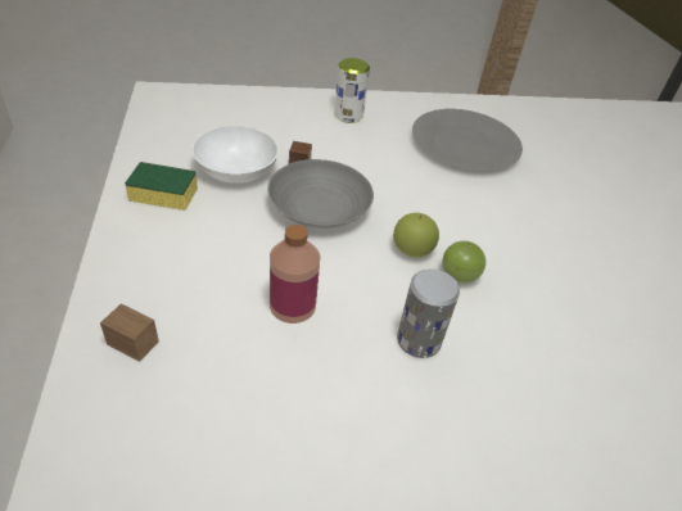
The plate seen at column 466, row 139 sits 122.8 centimetres from the camera.
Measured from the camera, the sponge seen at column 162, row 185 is 96.3 centimetres away.
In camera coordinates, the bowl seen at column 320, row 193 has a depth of 104.5 centimetres.
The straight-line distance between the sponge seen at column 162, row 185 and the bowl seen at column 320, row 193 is 27.6 centimetres.
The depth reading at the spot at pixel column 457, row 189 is 110.0 centimetres.
